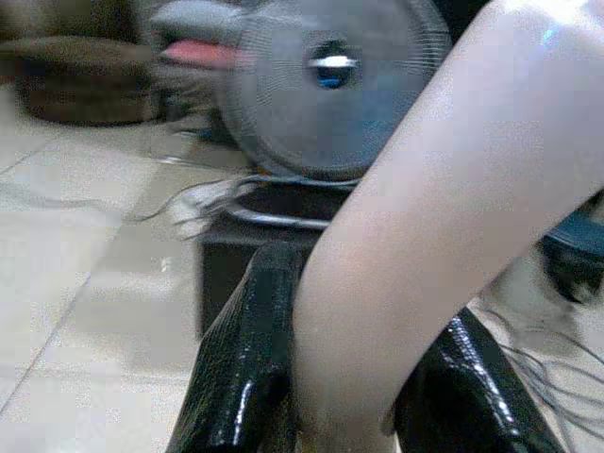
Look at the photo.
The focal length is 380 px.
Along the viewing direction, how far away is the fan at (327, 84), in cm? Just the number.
72.7
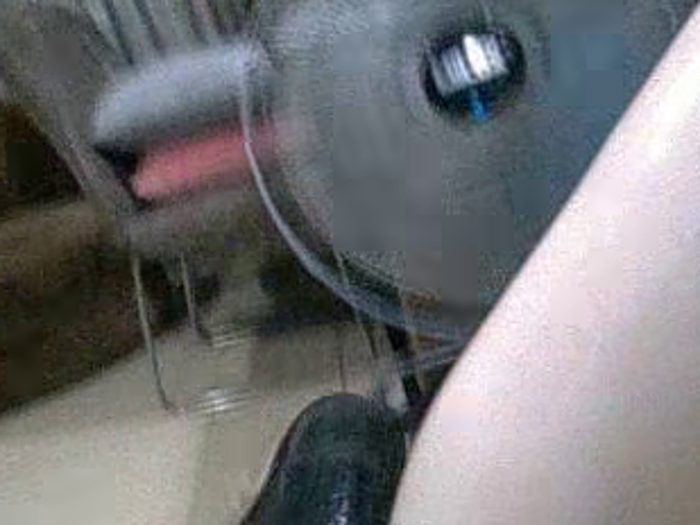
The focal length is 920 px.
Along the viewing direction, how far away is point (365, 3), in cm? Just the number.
83.3
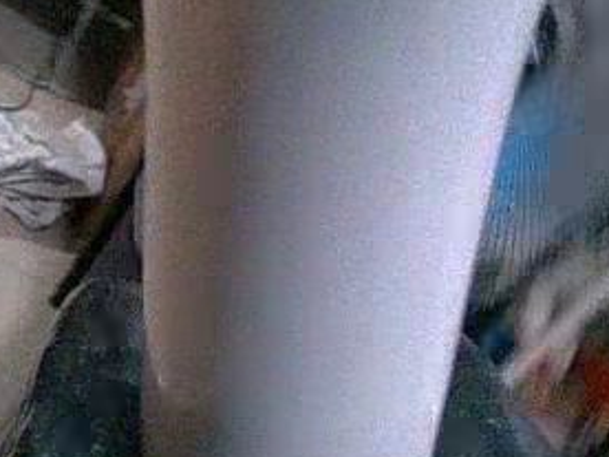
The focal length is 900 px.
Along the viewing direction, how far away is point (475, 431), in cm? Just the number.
6.8
